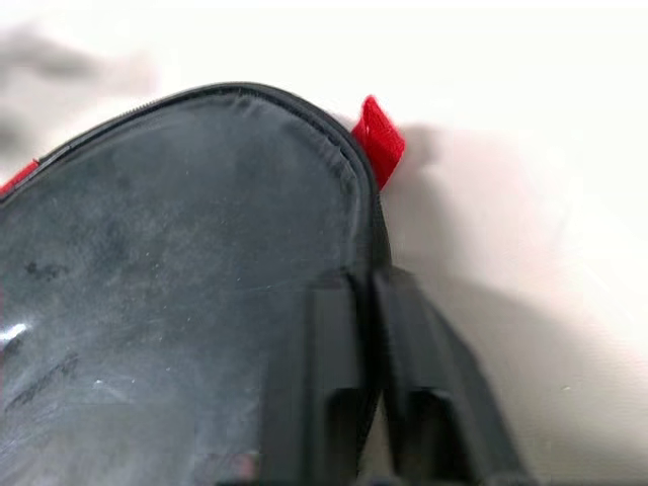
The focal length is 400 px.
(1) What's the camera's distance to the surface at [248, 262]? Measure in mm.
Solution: 120 mm
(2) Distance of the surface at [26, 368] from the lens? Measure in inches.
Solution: 5.1 in
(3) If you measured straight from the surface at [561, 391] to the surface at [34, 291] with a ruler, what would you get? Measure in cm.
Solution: 17.7 cm
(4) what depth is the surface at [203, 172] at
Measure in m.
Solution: 0.146 m
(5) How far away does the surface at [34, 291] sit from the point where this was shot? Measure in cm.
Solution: 15.0 cm
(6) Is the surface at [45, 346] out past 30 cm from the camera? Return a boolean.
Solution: false
